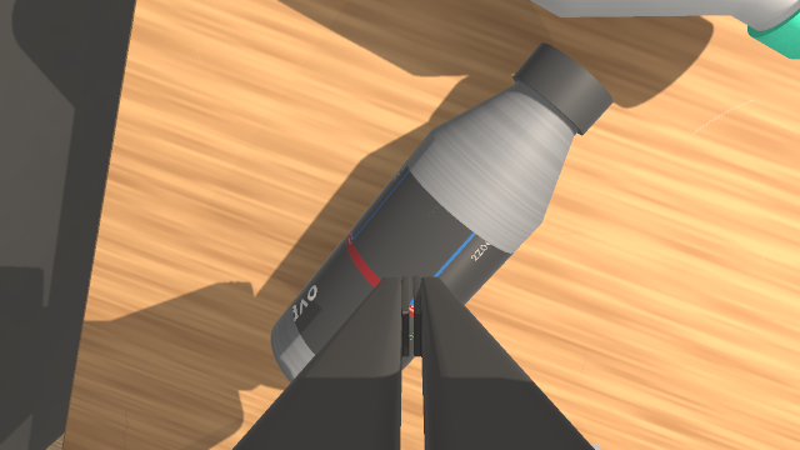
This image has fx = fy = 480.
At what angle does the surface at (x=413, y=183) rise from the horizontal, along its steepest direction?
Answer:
51°
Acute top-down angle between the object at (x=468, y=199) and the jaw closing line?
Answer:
51°
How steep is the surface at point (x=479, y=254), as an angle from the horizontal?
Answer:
28°
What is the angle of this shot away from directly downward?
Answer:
17°
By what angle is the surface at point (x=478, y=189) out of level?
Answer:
7°
